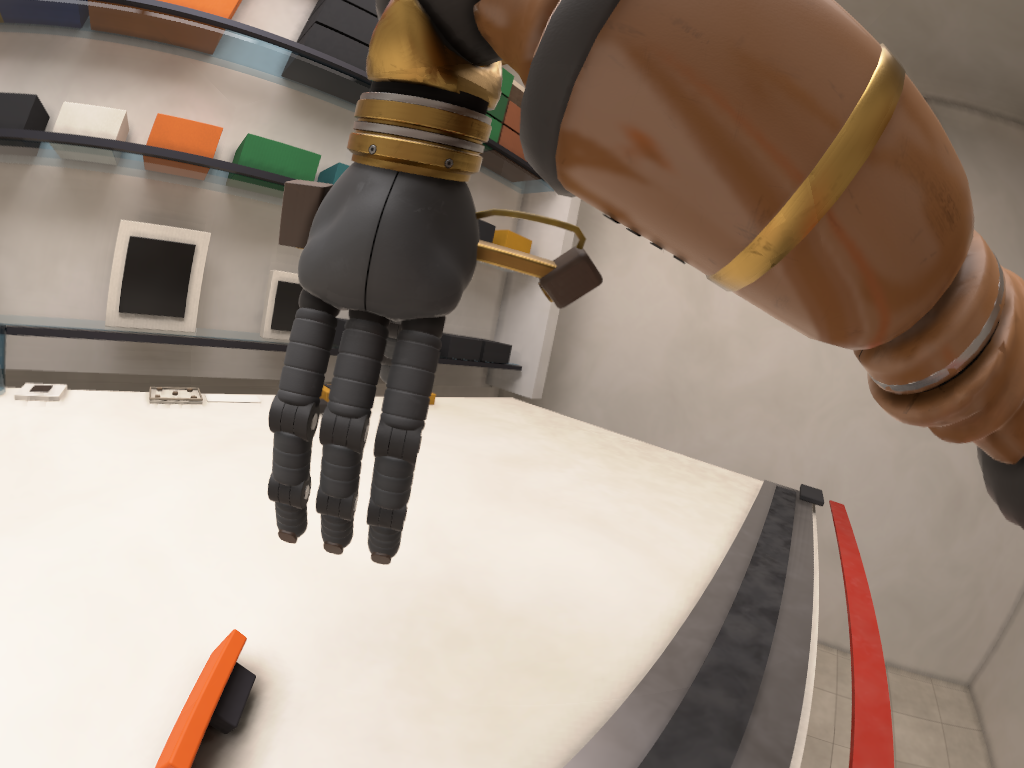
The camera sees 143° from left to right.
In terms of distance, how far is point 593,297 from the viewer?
7.480ft

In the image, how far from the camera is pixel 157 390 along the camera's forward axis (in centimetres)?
69.6

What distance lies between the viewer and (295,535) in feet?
0.531

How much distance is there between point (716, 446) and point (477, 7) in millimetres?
2028

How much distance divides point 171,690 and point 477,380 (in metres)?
1.985

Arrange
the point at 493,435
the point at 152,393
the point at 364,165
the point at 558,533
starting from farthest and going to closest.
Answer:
1. the point at 493,435
2. the point at 152,393
3. the point at 558,533
4. the point at 364,165

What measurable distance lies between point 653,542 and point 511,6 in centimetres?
65.2

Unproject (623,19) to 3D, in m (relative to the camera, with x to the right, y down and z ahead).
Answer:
(0.025, -0.082, 0.063)

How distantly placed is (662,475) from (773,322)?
3.934 ft

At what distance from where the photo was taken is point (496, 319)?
2123 millimetres

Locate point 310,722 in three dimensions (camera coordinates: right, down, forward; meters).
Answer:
(-0.136, 0.229, 0.185)

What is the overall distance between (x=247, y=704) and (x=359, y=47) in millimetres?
1621

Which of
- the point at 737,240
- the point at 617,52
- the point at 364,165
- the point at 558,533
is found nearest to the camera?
the point at 617,52

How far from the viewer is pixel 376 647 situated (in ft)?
0.920

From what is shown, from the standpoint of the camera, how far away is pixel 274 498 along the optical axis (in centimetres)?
15.3

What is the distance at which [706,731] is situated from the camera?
0.649ft

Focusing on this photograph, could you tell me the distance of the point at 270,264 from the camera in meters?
1.209

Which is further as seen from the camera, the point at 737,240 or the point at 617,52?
the point at 737,240

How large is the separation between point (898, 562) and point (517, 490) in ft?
6.265

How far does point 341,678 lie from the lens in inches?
9.26

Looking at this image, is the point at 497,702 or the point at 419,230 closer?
the point at 419,230

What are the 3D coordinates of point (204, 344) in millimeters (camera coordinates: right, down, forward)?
(-861, -111, 916)
